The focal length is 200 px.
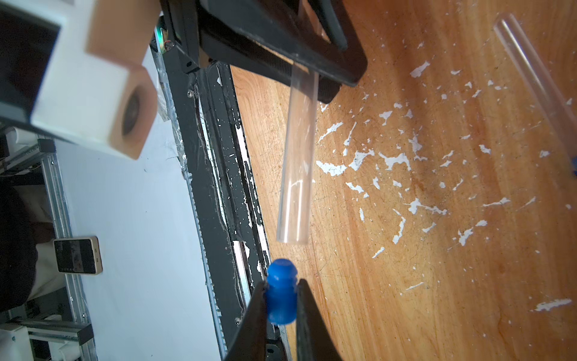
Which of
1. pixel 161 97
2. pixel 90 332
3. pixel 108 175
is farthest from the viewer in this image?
pixel 90 332

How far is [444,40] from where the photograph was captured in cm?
21.4

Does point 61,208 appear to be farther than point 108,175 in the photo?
Yes

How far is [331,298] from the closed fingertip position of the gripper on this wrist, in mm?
217

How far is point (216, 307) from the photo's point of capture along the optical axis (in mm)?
343

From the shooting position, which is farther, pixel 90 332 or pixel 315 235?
pixel 90 332

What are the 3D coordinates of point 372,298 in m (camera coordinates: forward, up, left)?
(0.256, -0.145, -0.114)

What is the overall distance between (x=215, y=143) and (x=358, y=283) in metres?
0.279

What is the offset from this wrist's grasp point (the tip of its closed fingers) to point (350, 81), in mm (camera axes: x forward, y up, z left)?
(3, 94, -33)

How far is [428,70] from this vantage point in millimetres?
221

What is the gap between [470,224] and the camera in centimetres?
21.7

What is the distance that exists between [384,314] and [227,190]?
266 mm

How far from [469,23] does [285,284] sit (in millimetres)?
294

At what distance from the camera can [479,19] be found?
20.4 cm

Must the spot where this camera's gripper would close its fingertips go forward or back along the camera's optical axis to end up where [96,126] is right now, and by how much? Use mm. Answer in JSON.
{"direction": "back", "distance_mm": 30}

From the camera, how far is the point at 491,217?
211mm

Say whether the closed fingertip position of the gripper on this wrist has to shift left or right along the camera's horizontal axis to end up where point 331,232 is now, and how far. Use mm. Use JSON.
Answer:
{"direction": "right", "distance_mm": 64}

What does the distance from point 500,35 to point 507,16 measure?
0.016 m

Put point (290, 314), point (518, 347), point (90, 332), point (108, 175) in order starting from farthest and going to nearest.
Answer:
point (90, 332)
point (108, 175)
point (518, 347)
point (290, 314)

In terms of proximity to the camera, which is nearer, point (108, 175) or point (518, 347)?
point (518, 347)

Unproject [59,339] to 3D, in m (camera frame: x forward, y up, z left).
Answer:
(0.488, -0.369, 0.537)

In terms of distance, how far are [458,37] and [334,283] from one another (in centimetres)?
29.9

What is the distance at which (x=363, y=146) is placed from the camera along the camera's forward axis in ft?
0.815

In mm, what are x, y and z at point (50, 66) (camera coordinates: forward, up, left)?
(60, 30, 69)

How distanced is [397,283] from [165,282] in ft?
1.280

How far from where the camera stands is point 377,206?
24.7 cm

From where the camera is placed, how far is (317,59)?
90 mm
